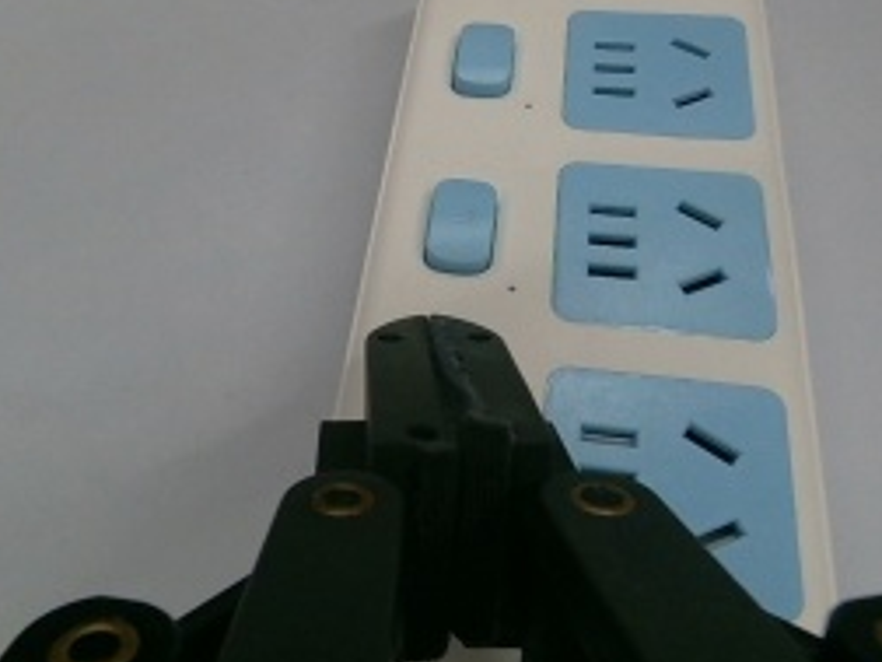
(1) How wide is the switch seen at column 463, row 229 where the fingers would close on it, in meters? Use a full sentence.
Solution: To grasp the switch seen at column 463, row 229, the gripper must open about 0.011m.
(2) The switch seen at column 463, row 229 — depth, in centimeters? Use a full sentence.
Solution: In camera coordinates, the switch seen at column 463, row 229 has a depth of 12.8cm.
